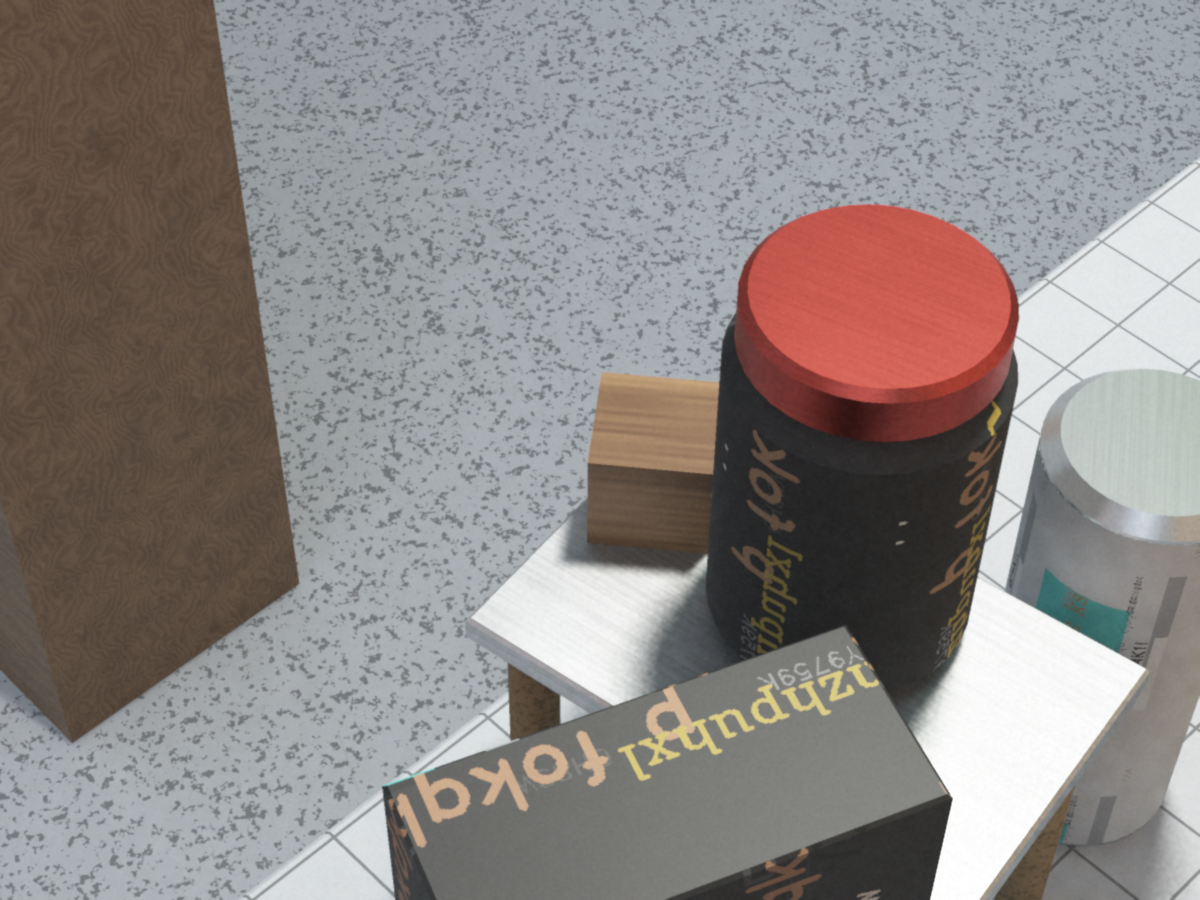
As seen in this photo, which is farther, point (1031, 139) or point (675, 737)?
point (1031, 139)

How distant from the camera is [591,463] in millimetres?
518

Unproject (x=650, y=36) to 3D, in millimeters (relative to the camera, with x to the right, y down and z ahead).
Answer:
(45, -369, 2040)

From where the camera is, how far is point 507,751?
1.303ft

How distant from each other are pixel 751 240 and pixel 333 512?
1.417 feet

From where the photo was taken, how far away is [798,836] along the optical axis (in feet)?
1.267

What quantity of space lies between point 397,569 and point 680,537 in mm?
1114

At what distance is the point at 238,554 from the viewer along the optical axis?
154.6cm

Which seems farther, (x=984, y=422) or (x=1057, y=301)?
(x=1057, y=301)

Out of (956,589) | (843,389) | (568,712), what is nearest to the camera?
(843,389)

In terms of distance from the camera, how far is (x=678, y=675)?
1.689 ft

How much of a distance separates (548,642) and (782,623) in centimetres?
5.9

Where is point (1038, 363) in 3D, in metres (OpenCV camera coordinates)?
(0.138, -0.027, 0.721)

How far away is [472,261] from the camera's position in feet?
6.057

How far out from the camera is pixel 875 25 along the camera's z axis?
80.82 inches

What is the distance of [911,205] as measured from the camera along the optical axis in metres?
1.894

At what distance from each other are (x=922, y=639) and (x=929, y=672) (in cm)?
1.6

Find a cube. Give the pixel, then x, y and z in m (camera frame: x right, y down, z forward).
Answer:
(652, 463), at (0.012, 0.003, 0.519)
